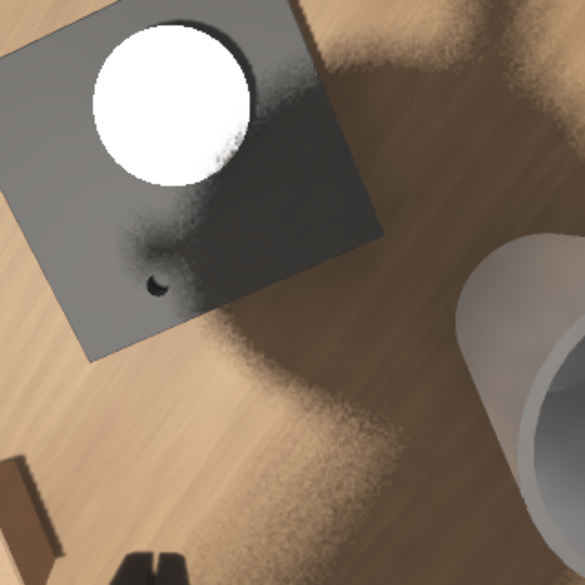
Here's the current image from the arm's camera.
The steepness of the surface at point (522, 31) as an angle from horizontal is 0 deg.
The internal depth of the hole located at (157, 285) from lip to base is 8 mm.
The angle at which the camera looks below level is 76 deg.
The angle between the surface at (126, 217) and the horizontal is 0 deg.
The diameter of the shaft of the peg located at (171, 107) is 38 mm.
